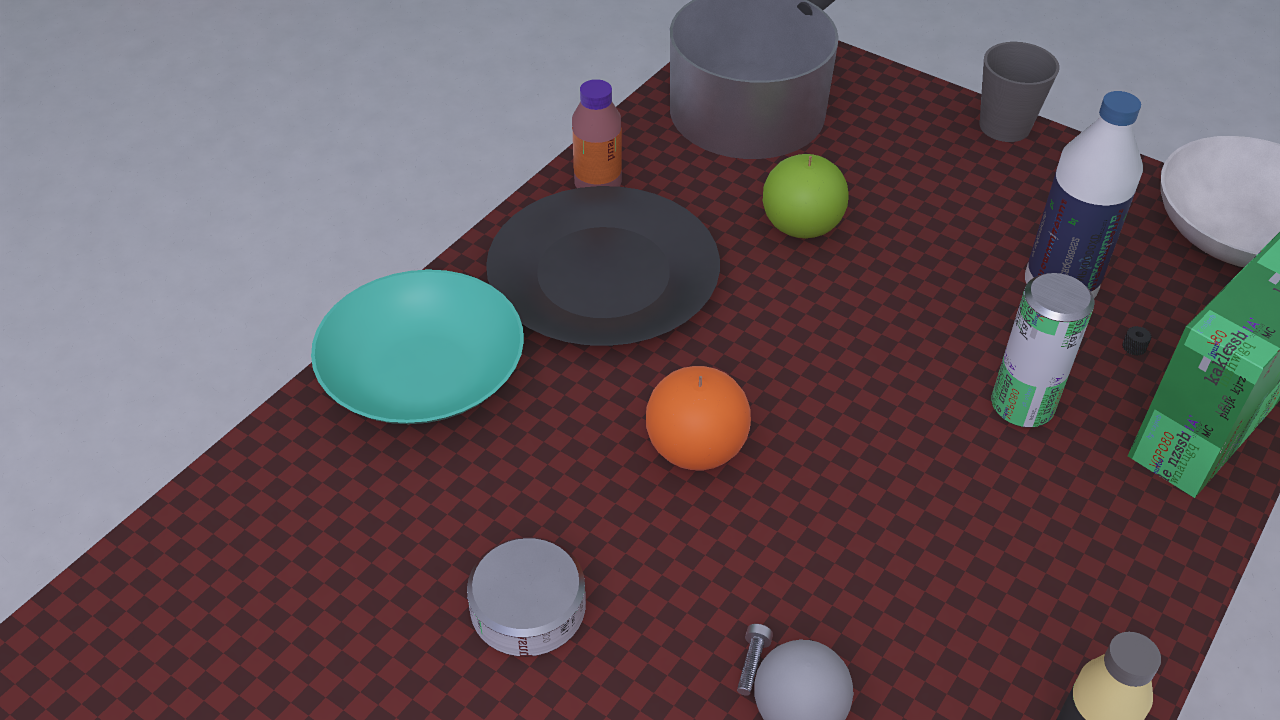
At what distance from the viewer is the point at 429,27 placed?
2.914m

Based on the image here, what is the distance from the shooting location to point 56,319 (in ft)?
7.501

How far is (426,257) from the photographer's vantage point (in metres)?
2.402

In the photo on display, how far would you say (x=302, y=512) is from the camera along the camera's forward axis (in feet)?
3.355

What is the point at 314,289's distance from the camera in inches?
92.21

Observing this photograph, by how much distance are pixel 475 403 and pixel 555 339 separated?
0.418ft

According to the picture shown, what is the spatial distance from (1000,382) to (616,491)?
0.329 meters

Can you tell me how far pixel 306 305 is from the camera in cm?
231.4

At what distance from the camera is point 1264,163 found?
4.198 ft

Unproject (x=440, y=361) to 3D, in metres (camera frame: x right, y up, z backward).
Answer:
(-0.173, -0.001, -1.128)

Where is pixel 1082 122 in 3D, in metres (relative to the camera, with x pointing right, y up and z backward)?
(0.915, 0.491, -2.694)

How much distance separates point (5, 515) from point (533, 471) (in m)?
1.307

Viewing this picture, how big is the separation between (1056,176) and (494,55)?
1918 mm

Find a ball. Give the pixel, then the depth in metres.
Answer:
(803, 683), 0.853 metres

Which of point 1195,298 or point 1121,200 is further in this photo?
point 1195,298

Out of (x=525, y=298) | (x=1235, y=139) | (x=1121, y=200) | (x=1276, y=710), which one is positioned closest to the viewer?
(x=1121, y=200)

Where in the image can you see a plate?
(604, 265)

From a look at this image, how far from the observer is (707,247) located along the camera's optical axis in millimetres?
1213

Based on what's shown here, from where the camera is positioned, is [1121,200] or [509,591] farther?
[1121,200]
